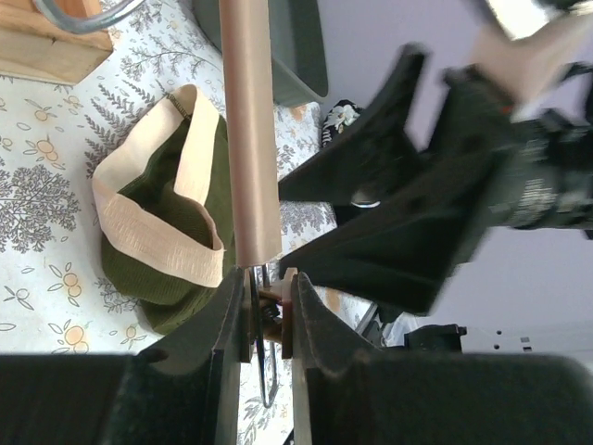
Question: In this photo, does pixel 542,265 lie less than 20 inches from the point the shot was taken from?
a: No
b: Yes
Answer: a

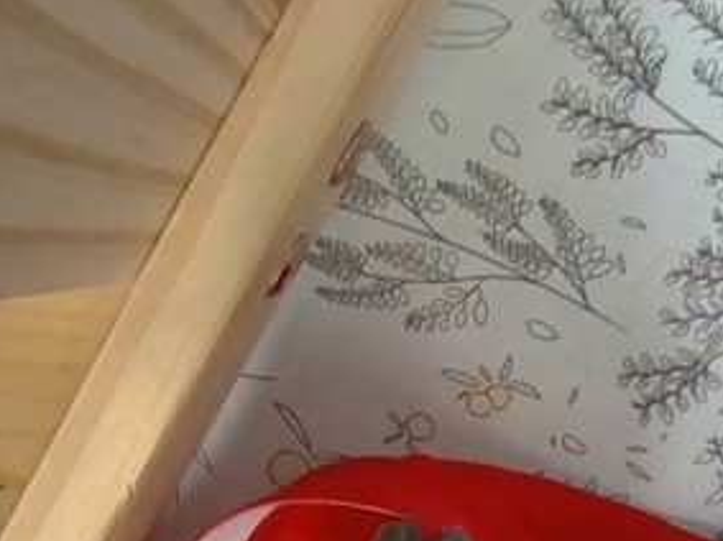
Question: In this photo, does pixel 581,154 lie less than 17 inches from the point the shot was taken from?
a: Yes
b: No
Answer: a

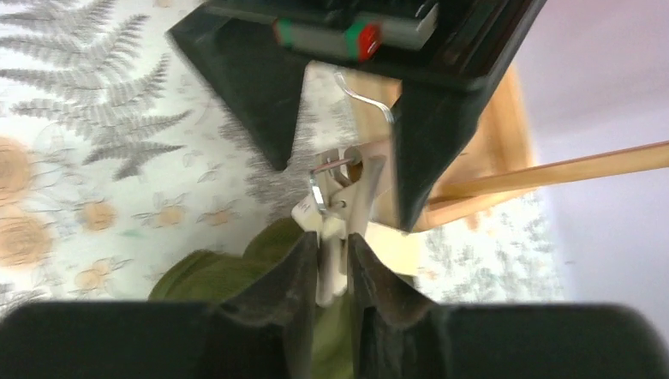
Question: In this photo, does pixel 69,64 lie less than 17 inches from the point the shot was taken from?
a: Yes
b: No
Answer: a

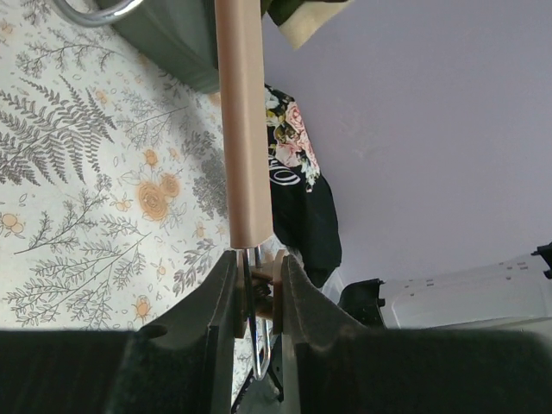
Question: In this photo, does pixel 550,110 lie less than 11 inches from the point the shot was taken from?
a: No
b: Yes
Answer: a

